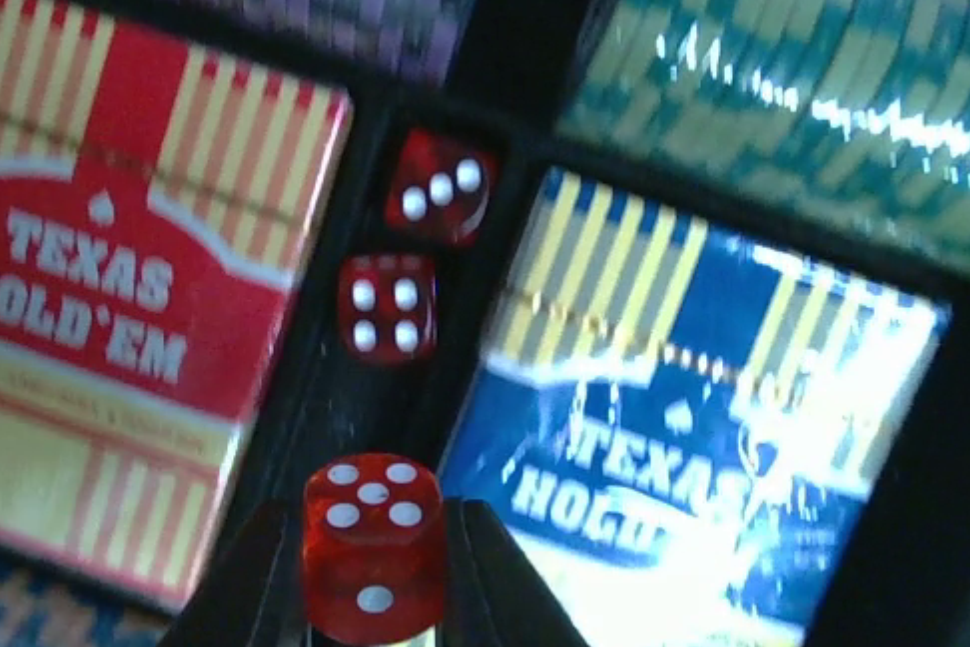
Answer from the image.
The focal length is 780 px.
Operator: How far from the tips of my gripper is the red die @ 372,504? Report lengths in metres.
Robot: 0.006 m
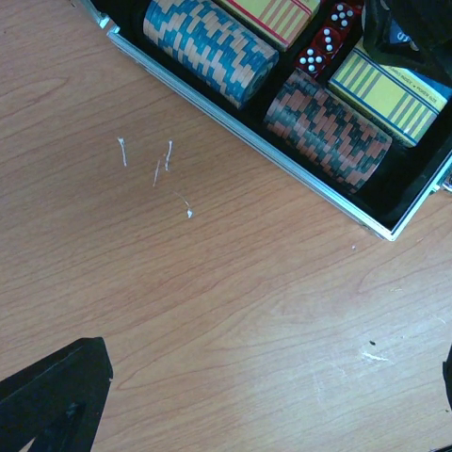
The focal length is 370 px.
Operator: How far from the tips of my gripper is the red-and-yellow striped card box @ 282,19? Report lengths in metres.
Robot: 0.199 m
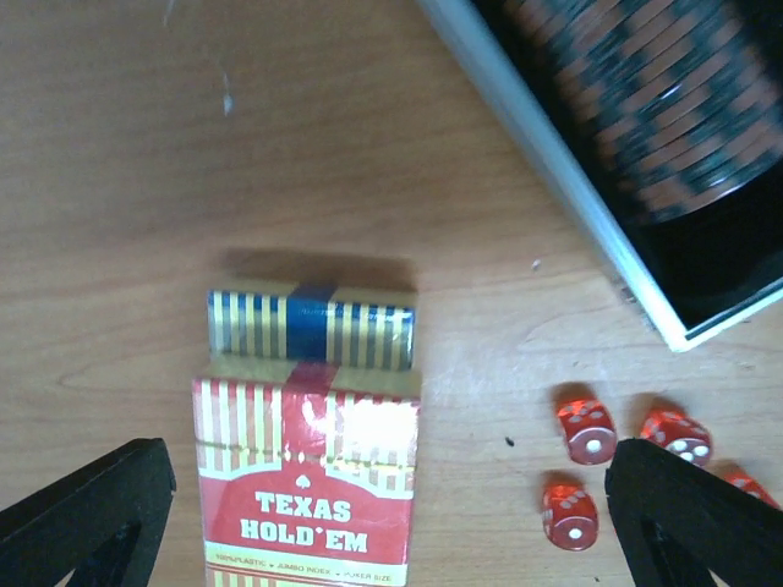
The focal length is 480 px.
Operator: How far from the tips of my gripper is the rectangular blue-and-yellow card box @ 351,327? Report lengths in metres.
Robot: 0.058 m
